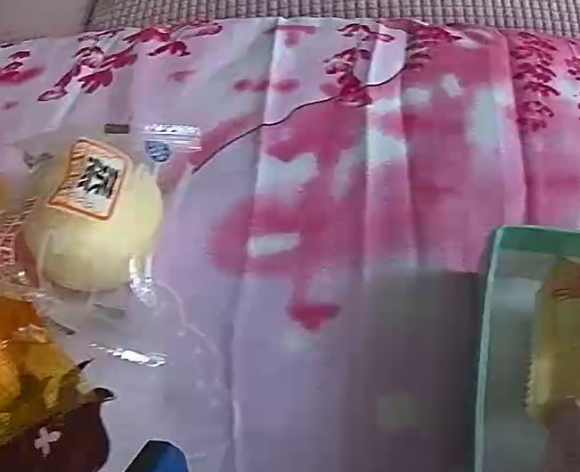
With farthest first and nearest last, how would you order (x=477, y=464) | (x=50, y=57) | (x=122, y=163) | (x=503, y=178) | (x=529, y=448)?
(x=50, y=57) → (x=503, y=178) → (x=122, y=163) → (x=529, y=448) → (x=477, y=464)

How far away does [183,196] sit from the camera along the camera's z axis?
22.6cm

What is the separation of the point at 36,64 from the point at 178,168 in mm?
144

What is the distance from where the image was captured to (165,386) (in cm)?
18.2

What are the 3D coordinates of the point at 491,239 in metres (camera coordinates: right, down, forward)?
(0.066, 0.001, 0.171)

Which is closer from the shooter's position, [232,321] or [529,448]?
[529,448]

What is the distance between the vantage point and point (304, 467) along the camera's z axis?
0.16 m

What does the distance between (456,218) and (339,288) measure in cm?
5.6

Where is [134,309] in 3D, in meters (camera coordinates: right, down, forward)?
(-0.060, 0.026, 0.200)

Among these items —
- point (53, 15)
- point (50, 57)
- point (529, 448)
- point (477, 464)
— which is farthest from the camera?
point (53, 15)

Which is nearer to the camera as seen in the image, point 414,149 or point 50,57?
point 414,149

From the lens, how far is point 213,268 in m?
0.21

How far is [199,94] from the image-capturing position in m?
0.26

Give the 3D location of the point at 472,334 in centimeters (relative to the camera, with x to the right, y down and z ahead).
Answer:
(6.4, 3.4, 18.2)

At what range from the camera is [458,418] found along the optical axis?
0.17 metres

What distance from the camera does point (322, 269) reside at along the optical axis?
20.2cm

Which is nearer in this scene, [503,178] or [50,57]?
[503,178]

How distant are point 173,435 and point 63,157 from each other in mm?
104

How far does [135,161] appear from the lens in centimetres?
19.6

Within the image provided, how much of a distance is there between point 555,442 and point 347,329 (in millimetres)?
82

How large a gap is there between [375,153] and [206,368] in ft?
0.37

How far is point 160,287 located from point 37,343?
0.171 feet

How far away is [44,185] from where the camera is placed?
0.594 feet
